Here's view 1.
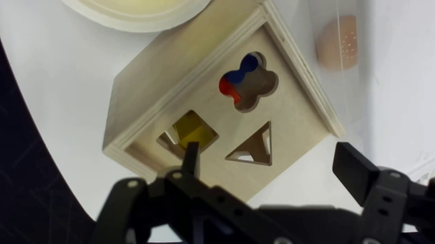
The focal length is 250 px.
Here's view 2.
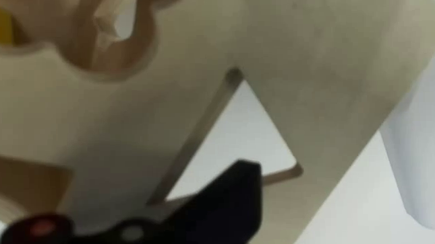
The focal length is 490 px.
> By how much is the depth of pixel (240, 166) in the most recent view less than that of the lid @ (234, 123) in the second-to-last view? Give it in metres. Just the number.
0.039
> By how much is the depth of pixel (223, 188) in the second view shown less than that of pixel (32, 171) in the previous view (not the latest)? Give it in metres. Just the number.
0.916
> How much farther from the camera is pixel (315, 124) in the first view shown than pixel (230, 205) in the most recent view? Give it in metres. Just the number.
0.078
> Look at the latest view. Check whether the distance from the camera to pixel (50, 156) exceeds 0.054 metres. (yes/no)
yes
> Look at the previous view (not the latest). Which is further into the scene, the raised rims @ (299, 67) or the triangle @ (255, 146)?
triangle
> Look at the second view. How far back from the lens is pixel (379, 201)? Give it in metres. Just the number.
0.388
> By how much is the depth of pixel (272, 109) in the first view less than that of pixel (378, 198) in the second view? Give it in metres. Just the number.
0.206
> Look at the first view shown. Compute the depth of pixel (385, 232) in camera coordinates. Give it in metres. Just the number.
0.073
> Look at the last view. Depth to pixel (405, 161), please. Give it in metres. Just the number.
0.193
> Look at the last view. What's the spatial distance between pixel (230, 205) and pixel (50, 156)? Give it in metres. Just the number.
0.046
